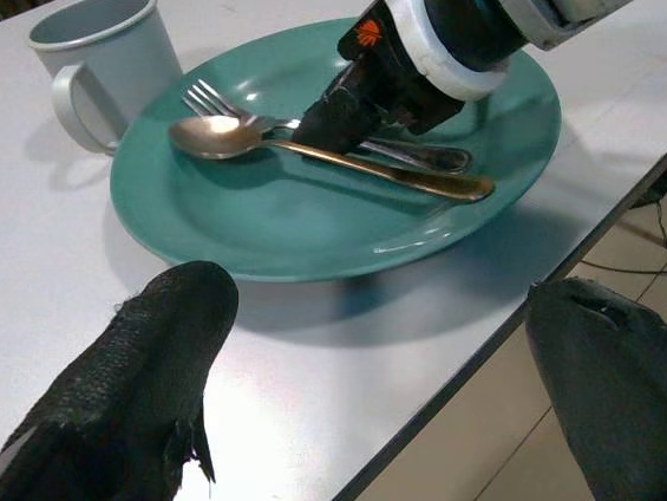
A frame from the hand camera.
1. From the camera, how far is the spot at pixel <571, 136>?
Options: 0.246 m | 1.742 m | 0.472 m | 0.907 m
0.246 m
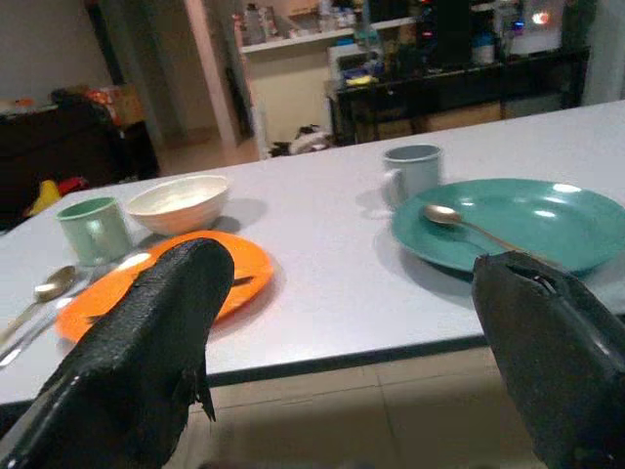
2. From the camera, how far is the spot at pixel <68, 223>?
Options: 0.862 m | 0.510 m
0.510 m
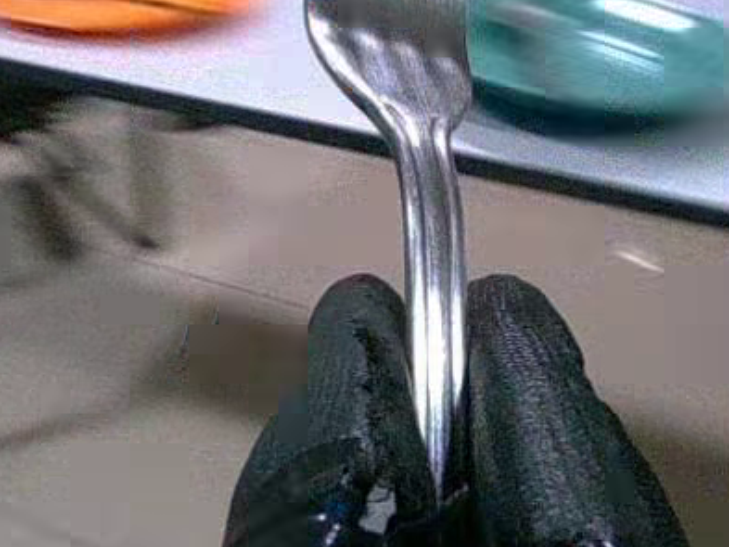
3. From the camera, how far is the spot at pixel <492, 397>?
Options: 0.019 m | 0.010 m | 0.037 m | 0.073 m
0.073 m
